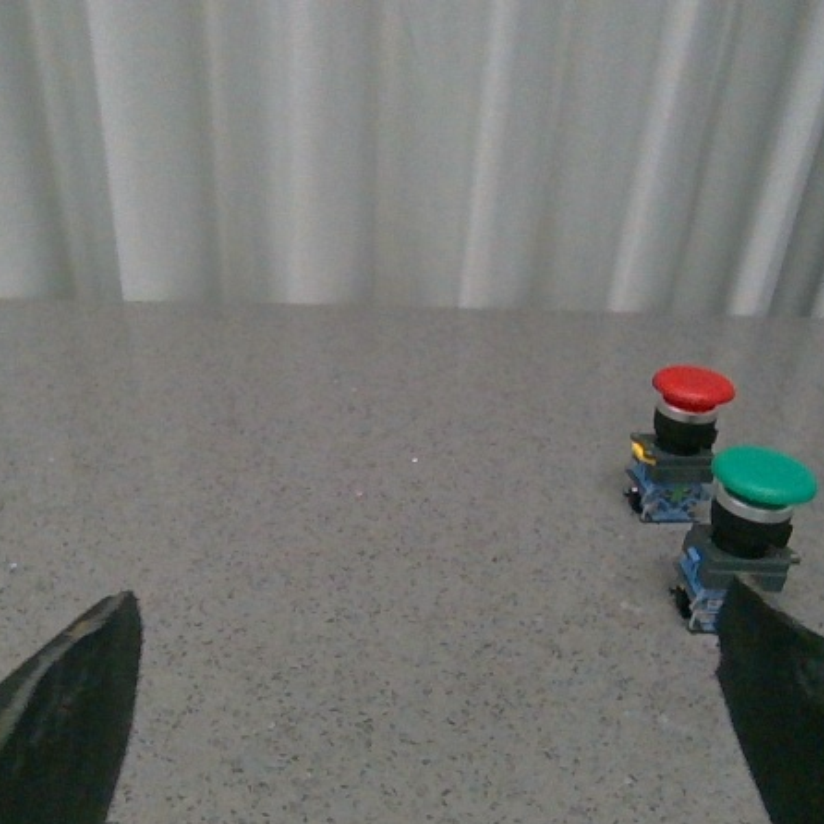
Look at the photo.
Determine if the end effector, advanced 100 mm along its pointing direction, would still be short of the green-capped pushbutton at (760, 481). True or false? True
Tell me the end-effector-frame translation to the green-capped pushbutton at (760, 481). It's 14.8 cm right, 7.9 cm down and 15.9 cm forward in the gripper's frame.
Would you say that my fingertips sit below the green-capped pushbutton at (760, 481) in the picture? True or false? True.
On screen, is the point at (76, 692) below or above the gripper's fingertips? In the image, the point at (76, 692) is below the gripper's fingertips.
